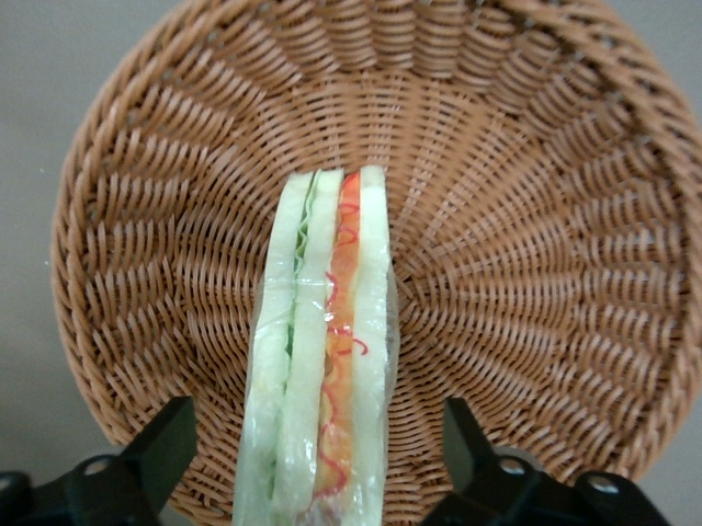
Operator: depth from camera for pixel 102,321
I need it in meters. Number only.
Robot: 0.203
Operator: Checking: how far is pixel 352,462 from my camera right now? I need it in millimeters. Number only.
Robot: 137
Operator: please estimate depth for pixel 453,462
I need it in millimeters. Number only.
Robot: 131
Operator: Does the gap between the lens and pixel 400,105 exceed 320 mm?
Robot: No
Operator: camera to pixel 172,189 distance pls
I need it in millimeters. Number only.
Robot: 211
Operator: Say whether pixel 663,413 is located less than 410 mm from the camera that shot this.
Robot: Yes
